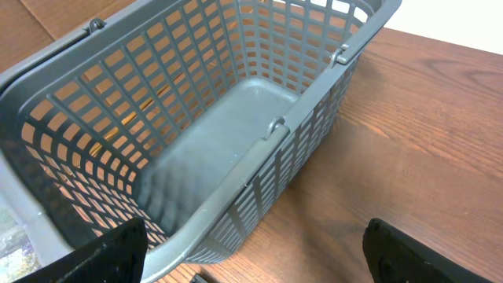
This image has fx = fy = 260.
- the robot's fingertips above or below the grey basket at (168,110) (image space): Below.
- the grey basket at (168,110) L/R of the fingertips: Left.
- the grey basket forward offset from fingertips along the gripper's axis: 36.3 cm.
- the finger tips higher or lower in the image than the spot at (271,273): Higher.
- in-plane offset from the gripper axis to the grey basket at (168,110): Left 15.2 cm and down 7.9 cm.
